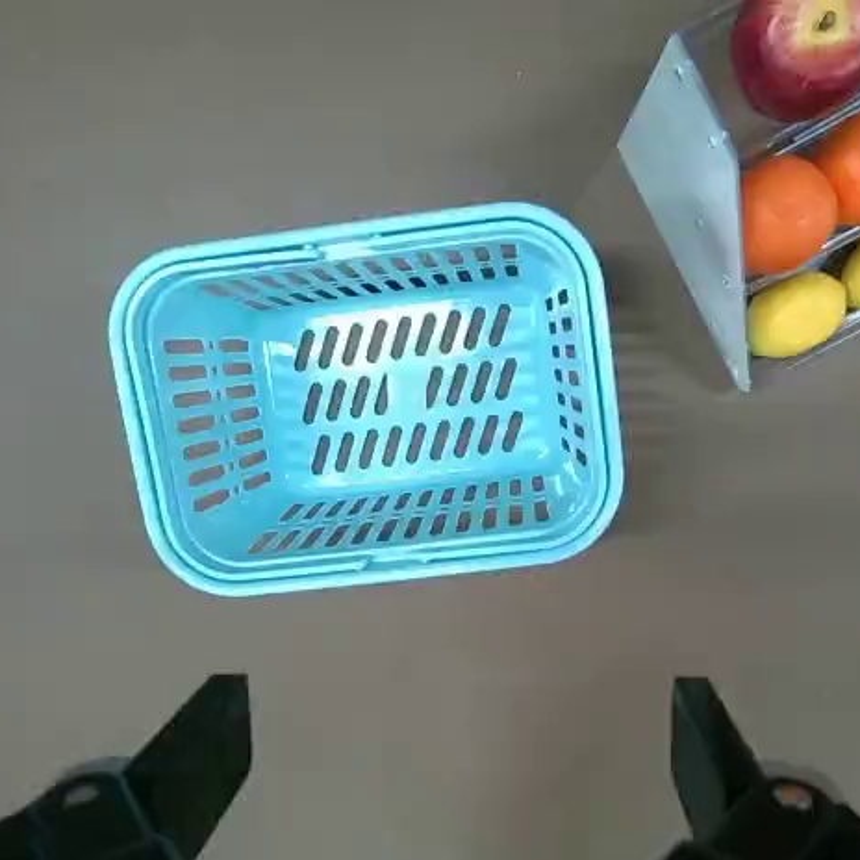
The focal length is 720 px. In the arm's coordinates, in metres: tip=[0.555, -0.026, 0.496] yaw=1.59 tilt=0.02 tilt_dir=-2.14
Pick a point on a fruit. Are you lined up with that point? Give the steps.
Fruit: at (803, 54)
Going straight down, the gripper lands at: (511, 446)
Offset right in the picture ≈ 0.155 m
Offset up in the picture ≈ 0.227 m
Picture right, in the arm's axes = (cos(yaw), sin(yaw)) = (cos(1.59), sin(1.59)) = (-0.019, 1.000)
Picture up, in the arm's axes = (-sin(yaw), cos(yaw)) = (-1.000, -0.019)
Move = offset right · picture right + offset up · picture up = 0.155 · (-0.019, 1.000) + 0.227 · (-1.000, -0.019) = (-0.230, 0.151) m
Goal = tip + move = (0.555, -0.026) + (-0.230, 0.151) = (0.325, 0.125) m
Length of the move = √((-0.230)² + 0.151²) = 0.275 m
Lined up (within 0.02 m)? 0.275 ≥ 0.02, so no
